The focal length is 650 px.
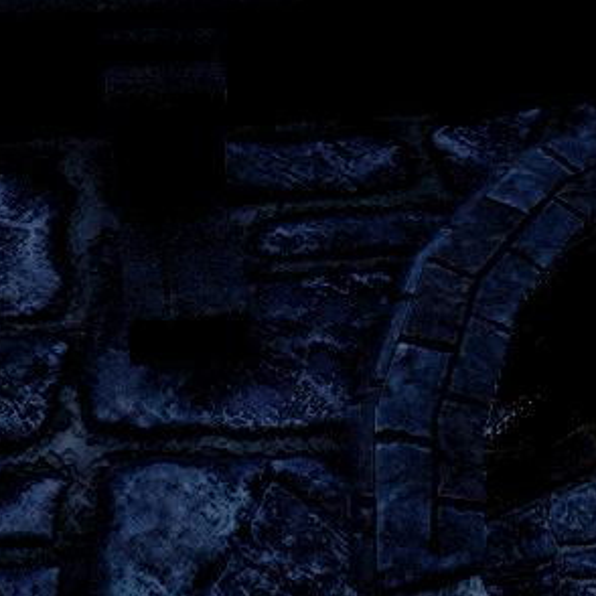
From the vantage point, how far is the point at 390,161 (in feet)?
7.41

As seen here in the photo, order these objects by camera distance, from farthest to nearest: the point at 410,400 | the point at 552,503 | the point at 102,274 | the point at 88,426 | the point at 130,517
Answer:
the point at 552,503 > the point at 102,274 > the point at 410,400 > the point at 88,426 > the point at 130,517

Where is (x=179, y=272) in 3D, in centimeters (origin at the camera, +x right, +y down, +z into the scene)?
(-32, -6, 171)

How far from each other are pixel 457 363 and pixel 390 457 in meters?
0.33

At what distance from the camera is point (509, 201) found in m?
2.13

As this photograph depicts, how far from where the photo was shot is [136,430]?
1.63 meters

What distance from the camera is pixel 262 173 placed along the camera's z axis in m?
2.15

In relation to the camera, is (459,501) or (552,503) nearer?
(459,501)

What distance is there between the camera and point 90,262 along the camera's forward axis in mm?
1869

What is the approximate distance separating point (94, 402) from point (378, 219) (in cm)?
104

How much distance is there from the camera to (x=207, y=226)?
1.85 m

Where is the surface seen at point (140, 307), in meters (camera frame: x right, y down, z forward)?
(-0.40, 0.03, 1.60)

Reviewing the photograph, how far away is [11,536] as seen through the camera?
1.43m

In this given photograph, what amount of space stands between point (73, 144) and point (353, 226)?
93 cm

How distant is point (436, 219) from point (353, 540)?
105cm

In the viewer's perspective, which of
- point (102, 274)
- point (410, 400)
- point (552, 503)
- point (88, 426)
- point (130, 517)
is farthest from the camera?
point (552, 503)

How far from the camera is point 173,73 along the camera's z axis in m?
1.80

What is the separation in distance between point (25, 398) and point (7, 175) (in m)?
0.77

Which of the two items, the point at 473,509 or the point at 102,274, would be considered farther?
the point at 102,274

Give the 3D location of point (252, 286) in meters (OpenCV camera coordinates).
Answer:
(-0.14, -0.03, 1.92)

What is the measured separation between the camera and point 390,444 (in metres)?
1.66

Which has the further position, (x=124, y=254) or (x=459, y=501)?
(x=124, y=254)

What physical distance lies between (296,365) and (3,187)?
1064 mm
